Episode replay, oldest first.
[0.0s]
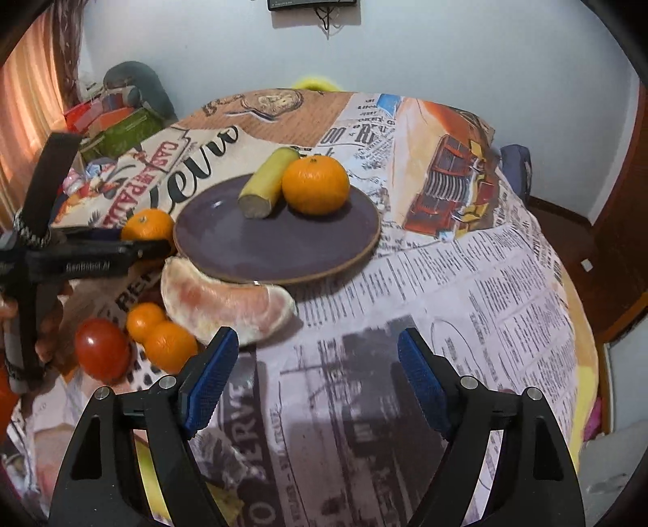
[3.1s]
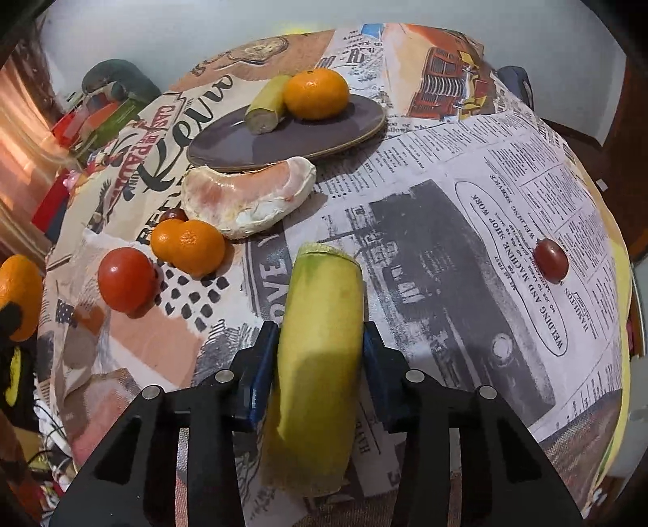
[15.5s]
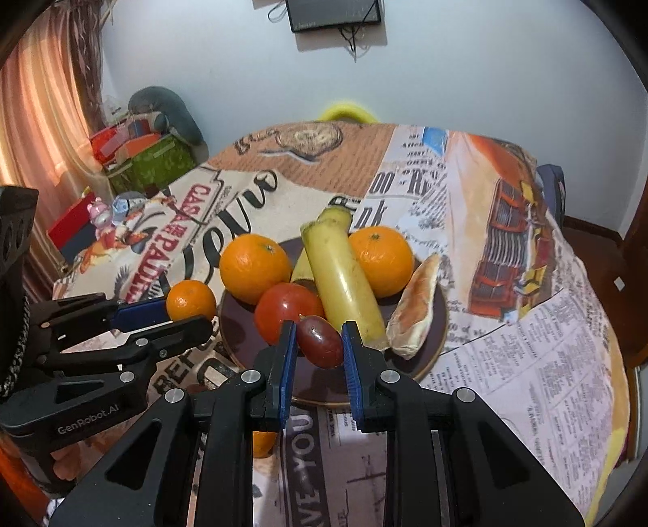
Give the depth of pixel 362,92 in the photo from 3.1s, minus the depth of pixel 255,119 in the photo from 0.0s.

-0.150 m

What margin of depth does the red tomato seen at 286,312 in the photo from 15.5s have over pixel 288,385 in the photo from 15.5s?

0.083 m

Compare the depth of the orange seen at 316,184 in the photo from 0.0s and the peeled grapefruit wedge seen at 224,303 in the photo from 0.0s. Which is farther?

the orange

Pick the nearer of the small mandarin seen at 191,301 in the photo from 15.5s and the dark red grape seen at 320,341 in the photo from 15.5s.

the dark red grape

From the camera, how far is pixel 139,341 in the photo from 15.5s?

0.099 m

